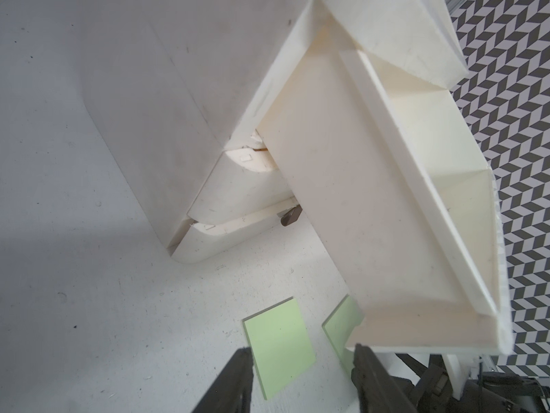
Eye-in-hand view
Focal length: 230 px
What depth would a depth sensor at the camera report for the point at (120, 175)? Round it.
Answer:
0.25 m
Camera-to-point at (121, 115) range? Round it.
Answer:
0.21 m
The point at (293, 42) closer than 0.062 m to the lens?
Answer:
no
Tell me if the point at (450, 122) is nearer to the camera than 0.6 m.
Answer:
yes
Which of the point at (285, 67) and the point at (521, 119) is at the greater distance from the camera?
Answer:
the point at (521, 119)
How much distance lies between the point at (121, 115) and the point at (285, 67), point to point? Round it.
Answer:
0.17 m
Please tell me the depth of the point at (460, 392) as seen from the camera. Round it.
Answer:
0.21 m
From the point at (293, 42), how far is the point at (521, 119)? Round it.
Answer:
0.71 m
